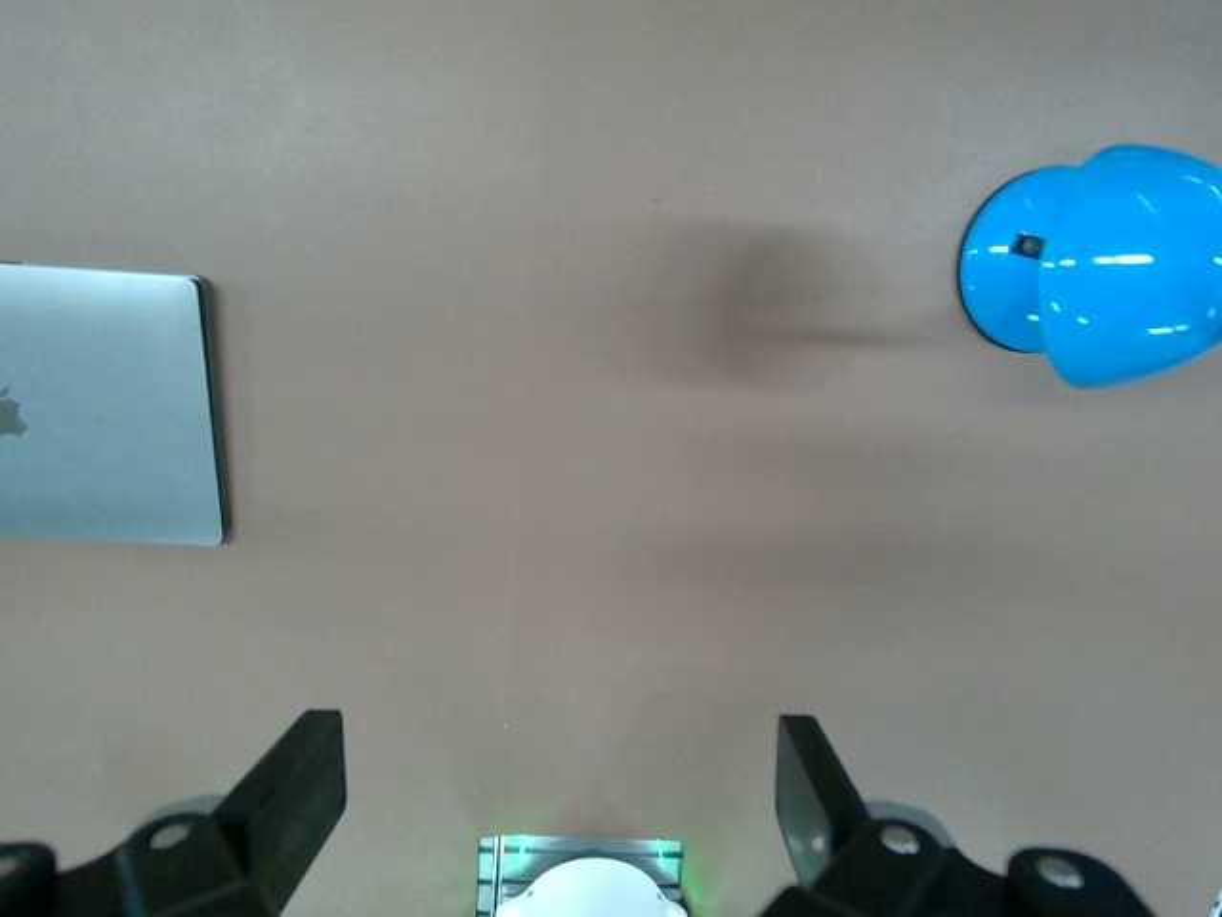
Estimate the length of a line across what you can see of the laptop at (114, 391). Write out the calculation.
Real span ≈ 21.1 cm
Opposite edges: (114, 272), (114, 541)
Apparent span = 541 - 272 = 269 px
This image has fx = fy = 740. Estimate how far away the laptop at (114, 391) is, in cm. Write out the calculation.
Distance from the camera = focal length * real span / apparent span = 740 * 21.1 / 269 = 58.0 cm
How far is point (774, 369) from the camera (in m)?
0.588
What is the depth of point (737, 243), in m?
0.560
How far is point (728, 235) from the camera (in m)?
0.558
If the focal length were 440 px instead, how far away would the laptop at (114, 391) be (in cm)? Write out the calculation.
Distance from the camera = focal length * real span / apparent span = 440 * 21.1 / 269 = 34.5 cm
